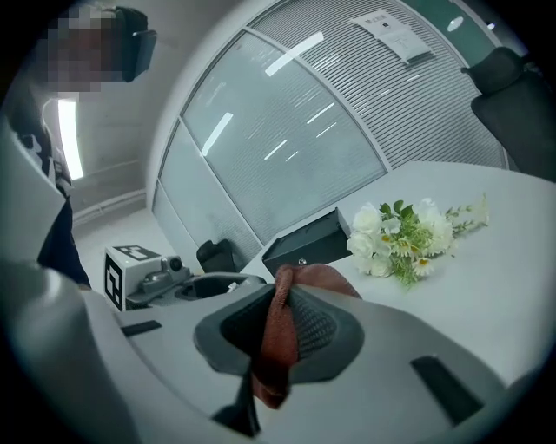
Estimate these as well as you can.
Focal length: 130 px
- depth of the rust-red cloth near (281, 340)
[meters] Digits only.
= 0.08
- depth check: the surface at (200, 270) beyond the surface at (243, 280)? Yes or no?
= yes
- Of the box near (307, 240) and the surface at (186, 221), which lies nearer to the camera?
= box near (307, 240)
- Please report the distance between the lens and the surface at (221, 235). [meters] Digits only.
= 1.38
